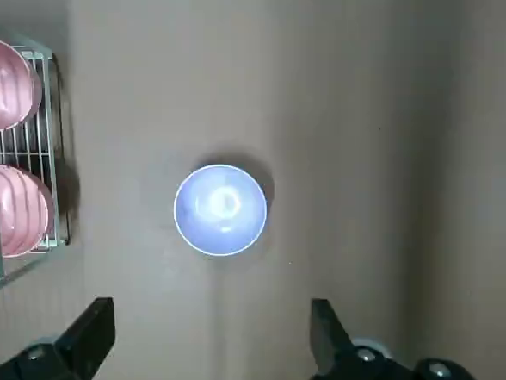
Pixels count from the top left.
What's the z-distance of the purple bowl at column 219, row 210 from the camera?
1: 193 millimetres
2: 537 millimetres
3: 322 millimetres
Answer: 2
